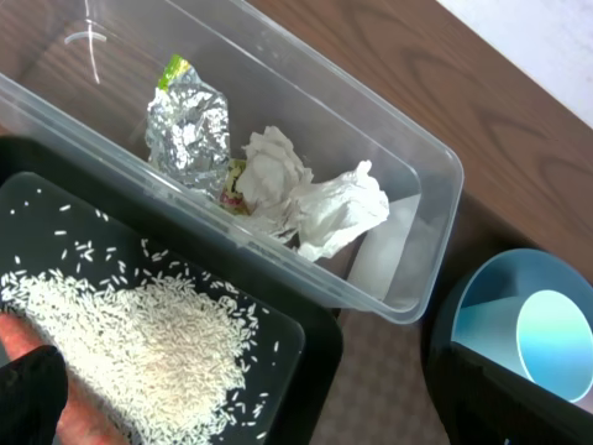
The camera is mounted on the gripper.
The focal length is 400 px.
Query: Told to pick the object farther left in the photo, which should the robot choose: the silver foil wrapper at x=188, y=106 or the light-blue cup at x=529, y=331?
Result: The silver foil wrapper
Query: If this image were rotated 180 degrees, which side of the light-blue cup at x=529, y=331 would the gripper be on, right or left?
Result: Right
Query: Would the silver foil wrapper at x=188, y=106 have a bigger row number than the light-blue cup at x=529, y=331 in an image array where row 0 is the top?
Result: No
